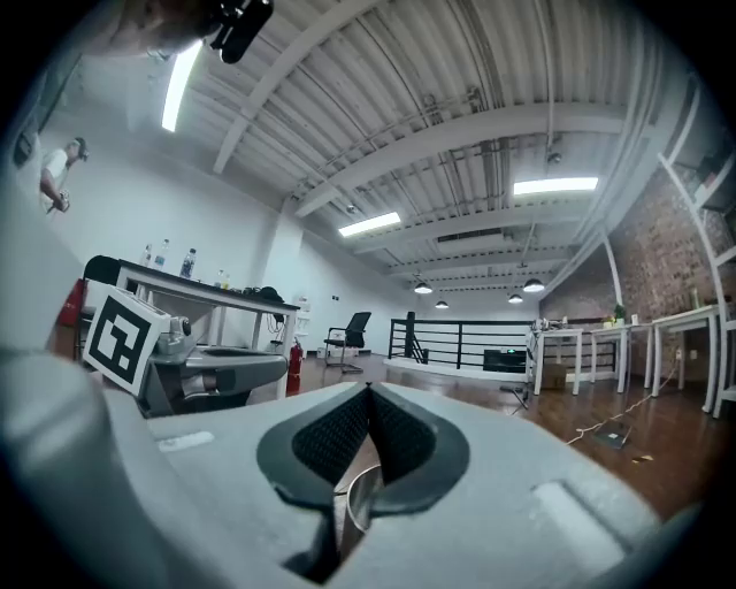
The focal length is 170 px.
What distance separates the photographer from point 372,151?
2.040 m

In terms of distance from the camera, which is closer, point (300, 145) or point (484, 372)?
point (300, 145)

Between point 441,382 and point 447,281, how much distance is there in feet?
16.129

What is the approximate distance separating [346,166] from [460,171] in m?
1.743

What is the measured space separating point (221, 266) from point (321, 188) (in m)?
2.036

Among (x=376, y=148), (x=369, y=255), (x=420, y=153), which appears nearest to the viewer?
(x=420, y=153)

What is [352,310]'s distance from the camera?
181.34 inches

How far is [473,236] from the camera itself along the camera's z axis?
11.194ft

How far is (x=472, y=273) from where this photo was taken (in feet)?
18.513

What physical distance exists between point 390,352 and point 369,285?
226.3 centimetres

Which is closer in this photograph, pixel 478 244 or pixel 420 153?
pixel 420 153

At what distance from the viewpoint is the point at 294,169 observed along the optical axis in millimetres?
2351

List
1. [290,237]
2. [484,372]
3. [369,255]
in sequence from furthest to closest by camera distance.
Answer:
[369,255] > [290,237] > [484,372]

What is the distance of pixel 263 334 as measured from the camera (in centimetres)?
255.8

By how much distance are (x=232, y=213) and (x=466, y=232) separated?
456.3 cm

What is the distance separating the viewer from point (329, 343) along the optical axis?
2642 millimetres

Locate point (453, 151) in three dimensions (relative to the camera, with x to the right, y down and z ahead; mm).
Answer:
(1127, -1970, 1807)

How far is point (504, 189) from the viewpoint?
2.183 meters

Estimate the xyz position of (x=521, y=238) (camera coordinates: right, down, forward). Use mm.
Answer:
(3356, -1289, 3029)

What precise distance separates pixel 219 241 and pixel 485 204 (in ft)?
14.987

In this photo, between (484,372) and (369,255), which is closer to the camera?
(484,372)

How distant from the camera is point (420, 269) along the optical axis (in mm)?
5394

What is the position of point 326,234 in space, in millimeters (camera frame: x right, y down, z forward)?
(-1023, -1443, 3803)
